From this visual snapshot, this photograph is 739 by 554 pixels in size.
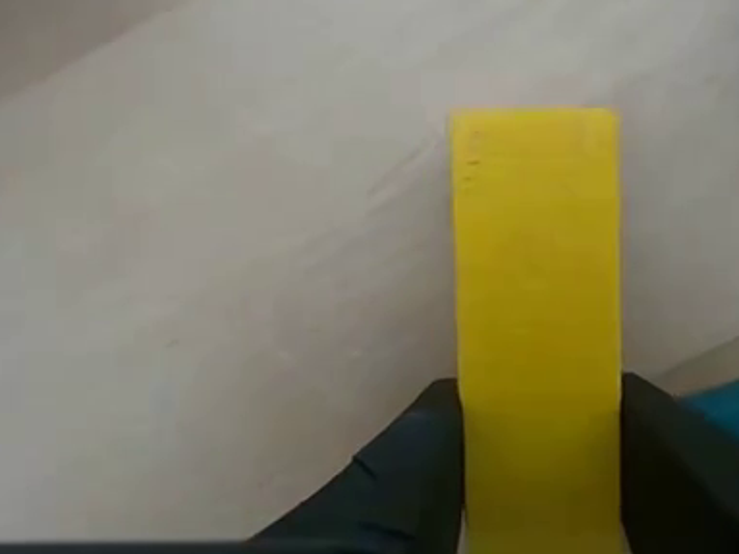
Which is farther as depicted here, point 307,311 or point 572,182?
point 307,311

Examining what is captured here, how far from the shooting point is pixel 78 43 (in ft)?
0.370

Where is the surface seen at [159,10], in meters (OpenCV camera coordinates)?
(-0.034, -0.043, 0.110)

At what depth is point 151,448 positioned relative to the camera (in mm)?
117

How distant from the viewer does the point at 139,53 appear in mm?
111

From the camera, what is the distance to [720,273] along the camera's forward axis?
95mm

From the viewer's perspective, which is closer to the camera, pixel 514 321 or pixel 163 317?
pixel 514 321

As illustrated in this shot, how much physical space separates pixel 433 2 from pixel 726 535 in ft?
0.282

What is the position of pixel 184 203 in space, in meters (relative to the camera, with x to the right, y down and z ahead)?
(-0.031, -0.012, 0.112)

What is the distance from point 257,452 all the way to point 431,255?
1.83 inches

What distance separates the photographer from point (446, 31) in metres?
0.101

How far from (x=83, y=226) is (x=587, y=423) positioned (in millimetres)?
90

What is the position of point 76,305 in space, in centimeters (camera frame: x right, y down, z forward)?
(-5.0, 0.5, 11.7)

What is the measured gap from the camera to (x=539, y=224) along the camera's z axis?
8.8cm

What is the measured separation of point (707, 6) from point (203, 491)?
11.7cm

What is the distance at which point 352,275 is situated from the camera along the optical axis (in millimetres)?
107

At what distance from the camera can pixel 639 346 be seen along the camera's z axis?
9.8 centimetres

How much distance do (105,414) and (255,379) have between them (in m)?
0.029

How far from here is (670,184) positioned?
95mm

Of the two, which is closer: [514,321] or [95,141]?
[514,321]

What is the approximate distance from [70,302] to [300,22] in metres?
0.062
